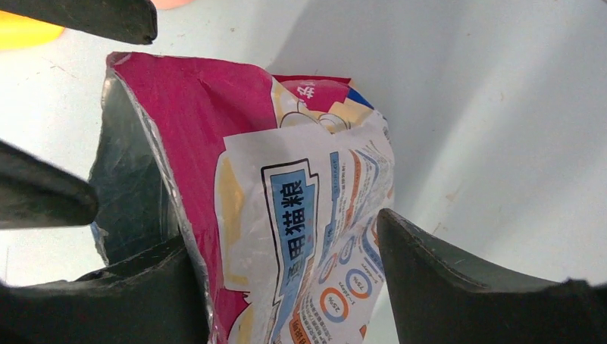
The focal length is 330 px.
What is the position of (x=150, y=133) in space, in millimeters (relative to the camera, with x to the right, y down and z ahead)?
(-43, -11, 91)

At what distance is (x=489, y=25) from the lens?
14.19 inches

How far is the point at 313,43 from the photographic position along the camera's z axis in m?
0.366

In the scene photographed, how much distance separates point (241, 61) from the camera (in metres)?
0.370

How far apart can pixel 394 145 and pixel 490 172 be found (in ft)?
0.400

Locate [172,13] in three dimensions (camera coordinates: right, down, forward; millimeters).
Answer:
(-146, -177, 362)

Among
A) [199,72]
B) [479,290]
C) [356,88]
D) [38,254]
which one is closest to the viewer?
[479,290]

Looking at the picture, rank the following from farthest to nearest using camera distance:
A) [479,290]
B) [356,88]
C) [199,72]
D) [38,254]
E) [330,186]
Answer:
[38,254] > [356,88] > [330,186] > [199,72] > [479,290]

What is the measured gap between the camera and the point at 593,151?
383mm

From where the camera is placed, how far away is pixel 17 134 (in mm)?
388

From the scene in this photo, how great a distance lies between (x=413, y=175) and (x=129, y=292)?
14.46 inches

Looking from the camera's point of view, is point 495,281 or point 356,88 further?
point 356,88

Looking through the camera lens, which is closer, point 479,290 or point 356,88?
point 479,290

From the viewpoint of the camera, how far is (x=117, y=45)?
0.369 meters

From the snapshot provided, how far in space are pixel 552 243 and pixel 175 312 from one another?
0.475m

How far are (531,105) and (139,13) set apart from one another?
1.380ft

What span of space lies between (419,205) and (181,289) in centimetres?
35.4

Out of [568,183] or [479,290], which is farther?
[568,183]

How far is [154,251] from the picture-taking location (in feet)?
0.308

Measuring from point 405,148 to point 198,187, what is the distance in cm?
32.3

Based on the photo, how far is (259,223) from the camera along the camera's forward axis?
0.424ft

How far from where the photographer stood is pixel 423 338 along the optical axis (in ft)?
0.293

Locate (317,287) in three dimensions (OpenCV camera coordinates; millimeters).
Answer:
(10, 82, 230)
